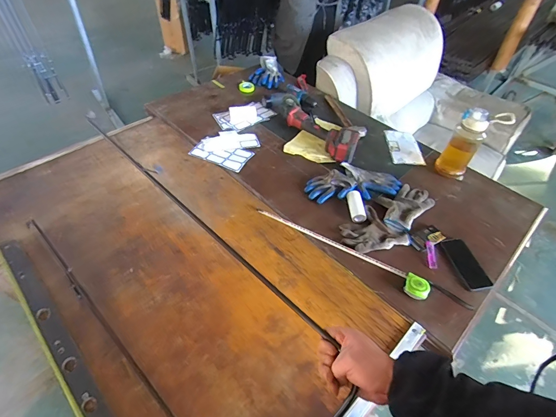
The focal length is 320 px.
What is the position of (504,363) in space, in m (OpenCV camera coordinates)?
(1.025, 0.700, 1.463)

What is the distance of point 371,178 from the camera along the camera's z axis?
1.075 m

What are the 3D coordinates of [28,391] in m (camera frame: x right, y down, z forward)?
(-1.016, 0.746, 1.315)

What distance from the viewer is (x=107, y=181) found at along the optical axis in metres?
1.026

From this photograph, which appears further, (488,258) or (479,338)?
(479,338)

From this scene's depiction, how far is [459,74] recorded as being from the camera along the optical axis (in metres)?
2.046

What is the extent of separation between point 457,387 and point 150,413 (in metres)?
0.537

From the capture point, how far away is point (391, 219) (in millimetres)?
943

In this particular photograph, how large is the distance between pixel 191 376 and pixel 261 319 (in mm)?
190

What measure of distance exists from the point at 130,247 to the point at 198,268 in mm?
205

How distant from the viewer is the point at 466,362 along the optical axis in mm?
1458

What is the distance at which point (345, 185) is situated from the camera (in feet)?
3.320

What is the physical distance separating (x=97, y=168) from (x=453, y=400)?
112.9 centimetres

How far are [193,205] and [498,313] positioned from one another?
158.1cm

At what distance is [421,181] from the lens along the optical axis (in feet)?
3.635

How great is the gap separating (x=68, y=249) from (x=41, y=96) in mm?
1831

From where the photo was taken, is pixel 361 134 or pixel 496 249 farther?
pixel 361 134

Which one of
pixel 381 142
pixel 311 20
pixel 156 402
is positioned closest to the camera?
pixel 156 402

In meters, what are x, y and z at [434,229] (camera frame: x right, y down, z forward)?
(0.457, 0.062, 0.940)

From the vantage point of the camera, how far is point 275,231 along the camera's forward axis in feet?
3.049

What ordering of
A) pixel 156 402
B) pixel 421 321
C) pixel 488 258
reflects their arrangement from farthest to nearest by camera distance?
pixel 488 258 > pixel 421 321 > pixel 156 402

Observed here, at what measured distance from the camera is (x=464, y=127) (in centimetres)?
99.9
